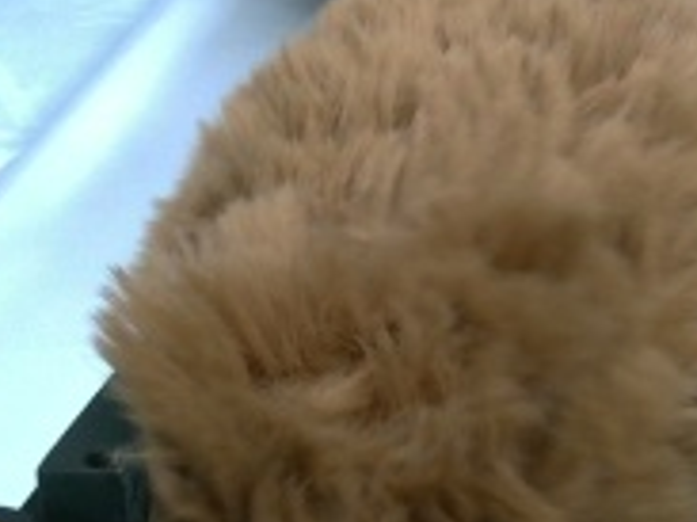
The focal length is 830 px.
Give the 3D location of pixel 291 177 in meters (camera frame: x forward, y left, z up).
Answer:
(0.092, 0.006, 0.009)

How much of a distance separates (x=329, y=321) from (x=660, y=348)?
0.034 m

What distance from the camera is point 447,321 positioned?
0.079 meters

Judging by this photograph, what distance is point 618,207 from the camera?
86mm

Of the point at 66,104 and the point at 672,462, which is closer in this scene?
the point at 672,462

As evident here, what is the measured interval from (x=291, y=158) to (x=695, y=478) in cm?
5.5

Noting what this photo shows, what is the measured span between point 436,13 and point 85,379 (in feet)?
0.477

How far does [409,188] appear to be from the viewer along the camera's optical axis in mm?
86

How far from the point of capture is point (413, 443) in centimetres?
7.6

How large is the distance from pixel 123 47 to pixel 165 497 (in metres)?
0.231

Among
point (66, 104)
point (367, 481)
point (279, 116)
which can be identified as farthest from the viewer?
point (66, 104)

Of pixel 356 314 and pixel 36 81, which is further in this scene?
pixel 36 81

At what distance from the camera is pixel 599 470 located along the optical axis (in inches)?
3.09

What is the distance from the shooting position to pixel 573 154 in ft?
0.289

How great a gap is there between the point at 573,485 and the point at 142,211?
7.38 inches

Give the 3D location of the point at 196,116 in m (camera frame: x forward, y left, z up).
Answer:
(0.261, 0.047, 0.044)

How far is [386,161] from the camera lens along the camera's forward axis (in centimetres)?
8.9

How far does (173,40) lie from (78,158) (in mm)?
54

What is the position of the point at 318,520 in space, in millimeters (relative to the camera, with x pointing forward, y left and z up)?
(75, 3, -24)

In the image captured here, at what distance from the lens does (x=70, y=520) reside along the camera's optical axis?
74mm

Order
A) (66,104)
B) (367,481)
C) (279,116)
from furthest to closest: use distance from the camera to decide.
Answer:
(66,104)
(279,116)
(367,481)

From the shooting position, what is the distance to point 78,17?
290 millimetres
